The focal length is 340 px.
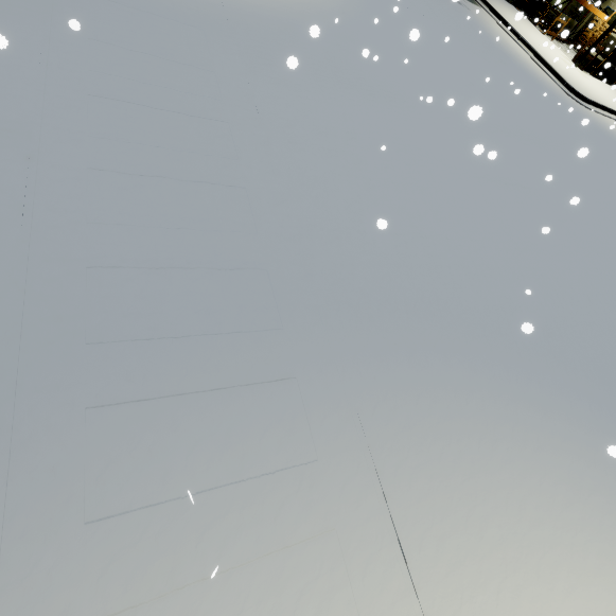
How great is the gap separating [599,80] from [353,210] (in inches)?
1079

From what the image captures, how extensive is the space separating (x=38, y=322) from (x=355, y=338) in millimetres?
3163

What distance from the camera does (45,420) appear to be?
253cm

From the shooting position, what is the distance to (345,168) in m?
6.01

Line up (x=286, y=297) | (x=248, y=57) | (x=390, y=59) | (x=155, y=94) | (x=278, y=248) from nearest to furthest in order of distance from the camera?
1. (x=286, y=297)
2. (x=278, y=248)
3. (x=155, y=94)
4. (x=248, y=57)
5. (x=390, y=59)

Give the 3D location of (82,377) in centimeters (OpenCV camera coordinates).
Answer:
(-189, 58, 278)

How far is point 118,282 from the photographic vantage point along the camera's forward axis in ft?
10.9

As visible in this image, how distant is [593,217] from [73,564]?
1267cm

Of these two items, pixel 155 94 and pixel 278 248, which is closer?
pixel 278 248

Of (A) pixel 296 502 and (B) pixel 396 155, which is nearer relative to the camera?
(A) pixel 296 502

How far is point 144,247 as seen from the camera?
365 centimetres

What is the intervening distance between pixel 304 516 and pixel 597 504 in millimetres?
3959

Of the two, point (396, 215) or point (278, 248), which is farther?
point (396, 215)

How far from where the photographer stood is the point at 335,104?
23.3 feet

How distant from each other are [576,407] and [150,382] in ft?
19.1

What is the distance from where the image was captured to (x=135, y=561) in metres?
2.32

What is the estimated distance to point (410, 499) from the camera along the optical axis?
334 cm

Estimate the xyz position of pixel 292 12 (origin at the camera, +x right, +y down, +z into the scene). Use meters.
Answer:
(-0.42, -7.48, 8.79)

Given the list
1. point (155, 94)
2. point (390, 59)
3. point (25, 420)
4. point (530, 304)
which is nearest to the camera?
point (25, 420)

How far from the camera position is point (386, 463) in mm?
3432

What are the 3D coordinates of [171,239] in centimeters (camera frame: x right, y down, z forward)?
(-156, -78, 384)

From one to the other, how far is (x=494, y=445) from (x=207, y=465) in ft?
11.1

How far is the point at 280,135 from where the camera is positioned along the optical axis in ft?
18.9
